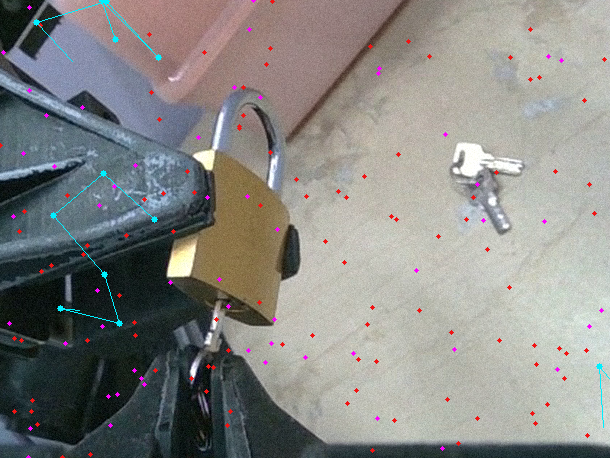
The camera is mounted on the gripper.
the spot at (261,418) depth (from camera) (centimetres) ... 9.5
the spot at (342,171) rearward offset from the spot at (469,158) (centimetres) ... 7.8
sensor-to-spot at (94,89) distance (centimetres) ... 61.1
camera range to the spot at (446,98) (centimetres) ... 41.5
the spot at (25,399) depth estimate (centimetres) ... 36.5
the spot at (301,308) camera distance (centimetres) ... 43.2
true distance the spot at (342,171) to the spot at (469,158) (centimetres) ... 10.4
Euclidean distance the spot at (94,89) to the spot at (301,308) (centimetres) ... 33.7
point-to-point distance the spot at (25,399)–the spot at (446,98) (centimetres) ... 32.3
